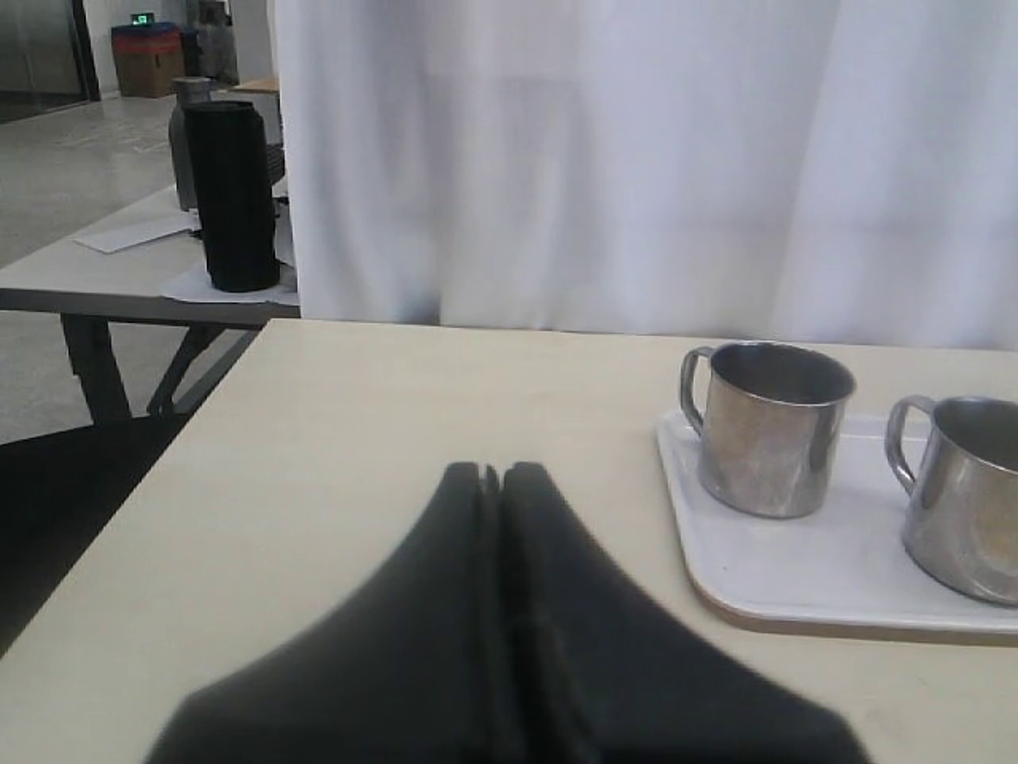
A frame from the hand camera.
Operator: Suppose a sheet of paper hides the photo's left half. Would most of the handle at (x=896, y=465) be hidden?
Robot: No.
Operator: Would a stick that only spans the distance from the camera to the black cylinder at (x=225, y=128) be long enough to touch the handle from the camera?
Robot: Yes.
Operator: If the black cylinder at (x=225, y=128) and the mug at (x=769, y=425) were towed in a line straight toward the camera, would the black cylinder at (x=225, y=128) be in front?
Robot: No.
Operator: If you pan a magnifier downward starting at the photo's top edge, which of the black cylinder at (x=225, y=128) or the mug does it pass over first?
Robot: The black cylinder.
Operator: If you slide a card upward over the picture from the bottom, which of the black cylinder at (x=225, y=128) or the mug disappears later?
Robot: The black cylinder.
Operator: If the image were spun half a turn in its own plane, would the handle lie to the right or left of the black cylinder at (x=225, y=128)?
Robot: Left.
